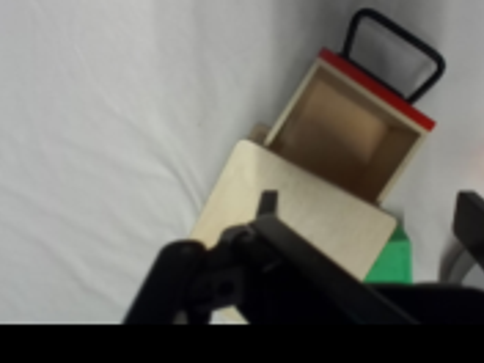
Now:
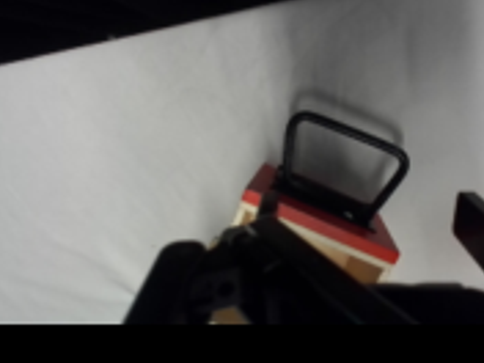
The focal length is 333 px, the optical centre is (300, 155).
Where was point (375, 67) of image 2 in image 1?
out of view
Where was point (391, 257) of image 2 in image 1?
[428, 124]
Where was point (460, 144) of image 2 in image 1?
[483, 69]
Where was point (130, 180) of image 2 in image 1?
[194, 54]
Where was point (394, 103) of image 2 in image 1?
[437, 23]
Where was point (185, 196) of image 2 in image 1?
[241, 78]
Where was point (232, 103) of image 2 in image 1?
out of view
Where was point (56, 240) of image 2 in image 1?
[109, 101]
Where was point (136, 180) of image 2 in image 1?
[199, 55]
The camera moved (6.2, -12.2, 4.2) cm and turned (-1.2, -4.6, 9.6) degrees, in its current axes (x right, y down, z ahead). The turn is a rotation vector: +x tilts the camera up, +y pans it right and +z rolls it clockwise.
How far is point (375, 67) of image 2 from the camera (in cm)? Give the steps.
In image 1: out of view, so can't triangulate
Depth: about 28.1 cm
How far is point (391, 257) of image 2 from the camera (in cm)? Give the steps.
In image 1: (428, 124)
Lens distortion: small
With the camera's turn undone = (428, 124) rotated by (1.2, 4.6, -9.6) degrees = (452, 92)
Disparity in y = 92 - 257 = -165 px
Pixels from centre = 92 - 155 = -63 px
Depth = (focal length * move down - pixels from centre * move ahead) / disparity = (333 * (-12.2) - (-63) * 4.2) / (-165) = (-4062.6 - (-264.6)) / (-165) = -3798 / (-165) = 23.0 cm
